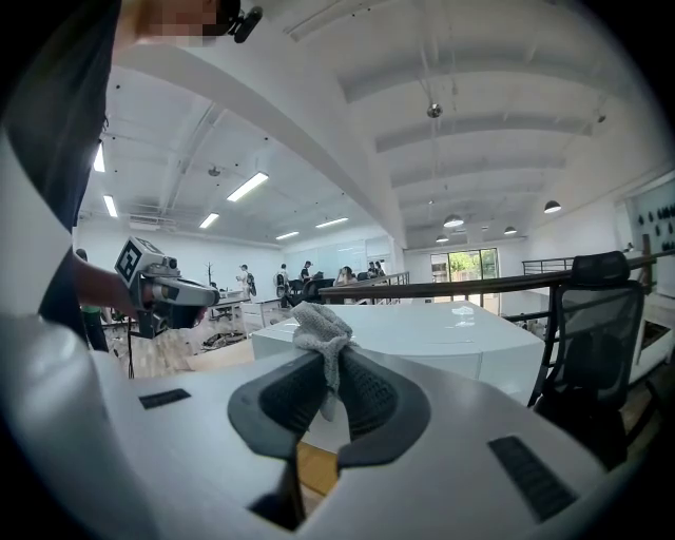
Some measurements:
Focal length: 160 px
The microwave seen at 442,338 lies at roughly 0.187 m from the camera.
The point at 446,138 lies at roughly 2.307 m from the camera.
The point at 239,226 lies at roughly 5.585 m from the camera.
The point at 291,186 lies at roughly 4.116 m from the camera.
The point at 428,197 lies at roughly 4.701 m from the camera.
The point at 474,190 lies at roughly 3.936 m from the camera.
